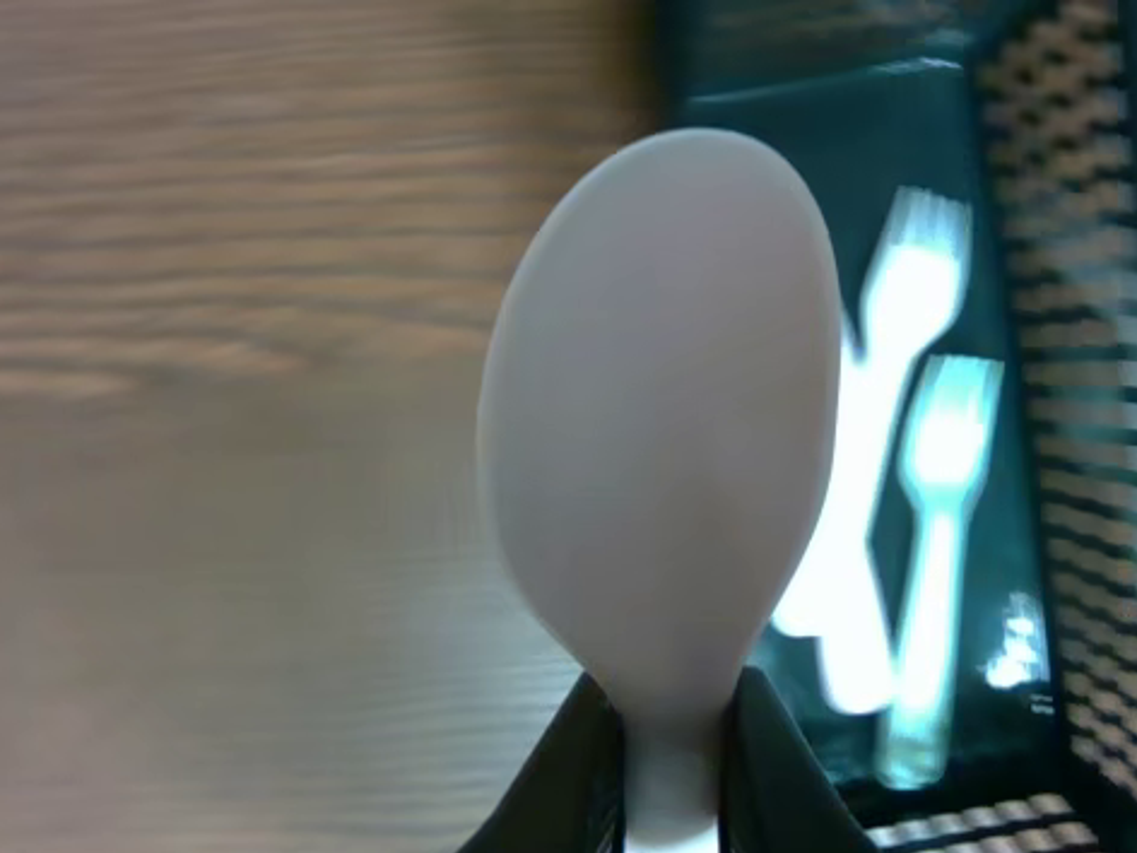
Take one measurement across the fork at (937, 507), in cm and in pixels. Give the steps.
Physical span ≈ 16.2 cm
Endpoints: (898, 786), (959, 357)
Span in pixels = sqrt((959 - 898)^2 + (786 - 357)^2) = 433 px
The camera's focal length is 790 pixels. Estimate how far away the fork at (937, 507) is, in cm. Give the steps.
Distance from the camera = focal length * physical span / span in pixels = 790 * 16.2 / 433 = 29.6 cm
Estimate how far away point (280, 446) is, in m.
0.278
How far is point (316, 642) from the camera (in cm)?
28.6
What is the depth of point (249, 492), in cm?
28.0
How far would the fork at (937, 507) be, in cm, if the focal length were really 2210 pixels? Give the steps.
Distance from the camera = focal length * physical span / span in pixels = 2210 * 16.2 / 433 = 82.7 cm
